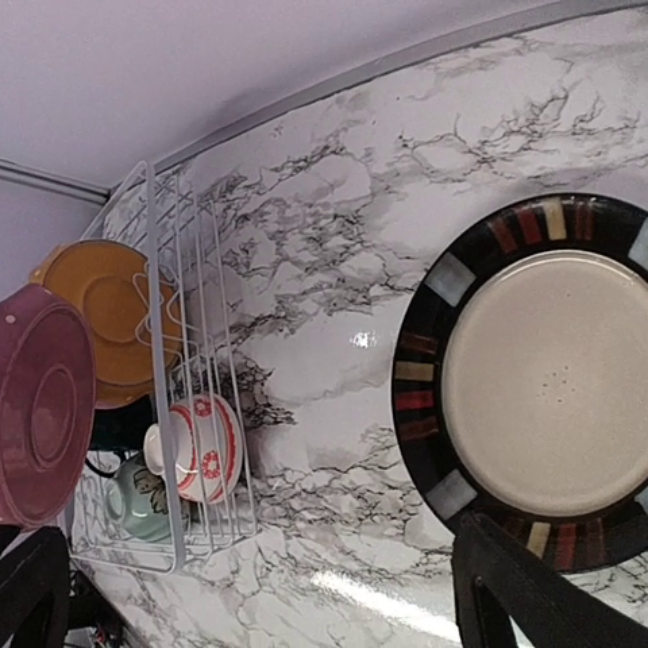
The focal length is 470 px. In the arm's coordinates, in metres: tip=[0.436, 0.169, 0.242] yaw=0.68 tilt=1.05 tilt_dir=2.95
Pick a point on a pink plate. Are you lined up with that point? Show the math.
Pink plate: at (27, 378)
Going straight down, the gripper lands at: (533, 468)
Gap right in the image ≈ -0.231 m
Gap up in the image ≈ 0.061 m
Image right, in the arm's axes = (cos(yaw), sin(yaw)) = (cos(0.68), sin(0.68)) = (0.778, 0.629)
Image up, in the arm's axes = (-sin(yaw), cos(yaw)) = (-0.629, 0.778)
Move = gap right · image right + gap up · image up = -0.231 · (0.778, 0.629) + 0.061 · (-0.629, 0.778) = (-0.218, -0.098) m
Target = tip + move = (0.436, 0.169) + (-0.218, -0.098) = (0.218, 0.071) m
Distance to move = √((-0.218)² + (-0.098)²) = 0.239 m
Lined up (within 0.02 m)? 0.239 ≥ 0.02, so no
